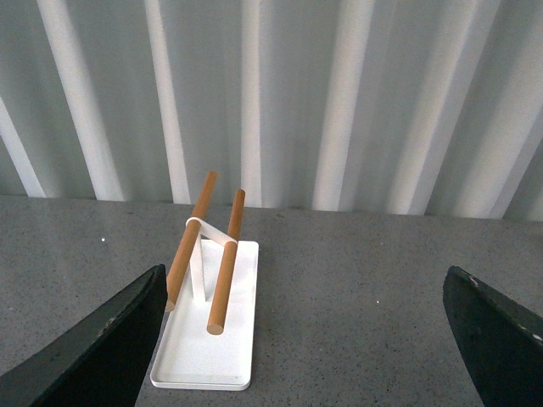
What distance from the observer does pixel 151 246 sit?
1.850 feet

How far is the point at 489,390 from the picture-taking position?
0.269 feet

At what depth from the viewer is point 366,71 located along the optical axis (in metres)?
0.540

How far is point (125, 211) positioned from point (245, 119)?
29.2 cm

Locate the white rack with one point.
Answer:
[208,340]

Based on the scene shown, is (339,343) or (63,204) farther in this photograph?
(63,204)

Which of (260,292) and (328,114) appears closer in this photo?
(260,292)

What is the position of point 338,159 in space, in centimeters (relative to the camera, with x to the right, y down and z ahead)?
(12.3, -9.0, 62.2)

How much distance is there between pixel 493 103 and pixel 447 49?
0.147m

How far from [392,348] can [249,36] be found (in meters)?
0.482

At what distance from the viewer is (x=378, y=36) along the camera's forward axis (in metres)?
0.515

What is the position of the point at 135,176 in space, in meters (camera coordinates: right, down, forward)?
(-0.276, -0.065, 0.687)

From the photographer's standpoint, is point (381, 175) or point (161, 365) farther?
point (381, 175)

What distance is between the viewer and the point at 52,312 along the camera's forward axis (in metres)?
0.439

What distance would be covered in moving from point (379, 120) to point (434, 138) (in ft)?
0.328

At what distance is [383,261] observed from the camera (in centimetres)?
55.9

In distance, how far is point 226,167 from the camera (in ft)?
2.255

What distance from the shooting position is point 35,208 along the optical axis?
0.650m
